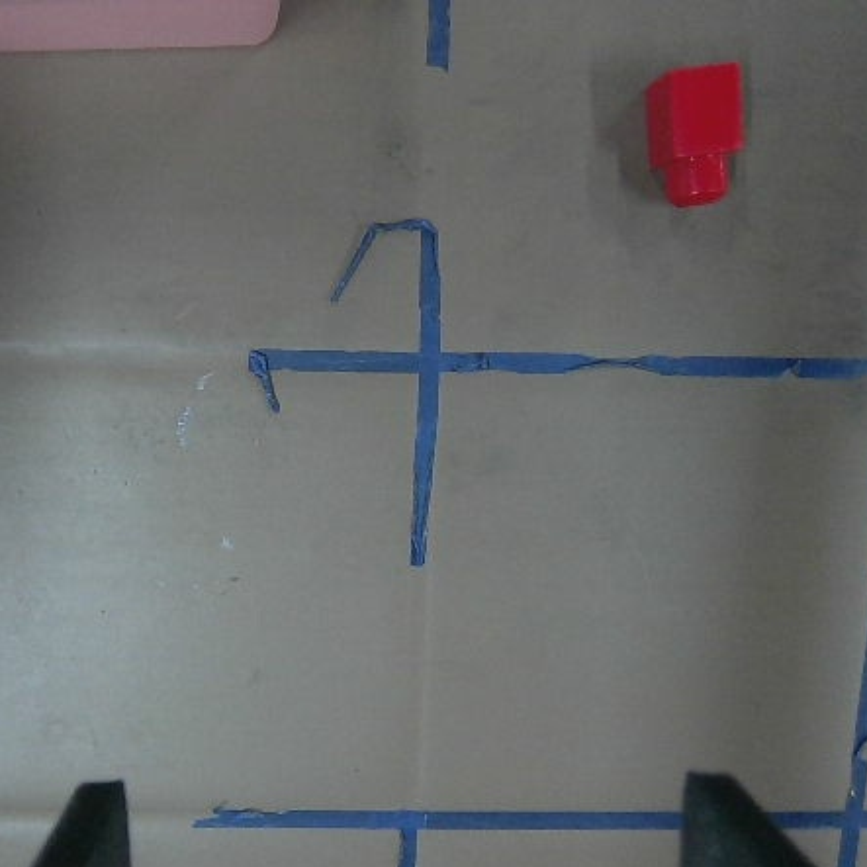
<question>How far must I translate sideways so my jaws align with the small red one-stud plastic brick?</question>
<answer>The lateral offset of the small red one-stud plastic brick from the gripper fingertips is 5.7 in to the right.</answer>
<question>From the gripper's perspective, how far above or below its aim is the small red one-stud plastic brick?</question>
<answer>Seen from the wrist camera, the small red one-stud plastic brick sits off the gripper axis vertically, at 7.2 in up.</answer>
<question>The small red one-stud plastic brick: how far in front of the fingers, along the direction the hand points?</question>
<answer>Moving straight along its axis, the tool tip reaches the level of the small red one-stud plastic brick after 9.9 in.</answer>
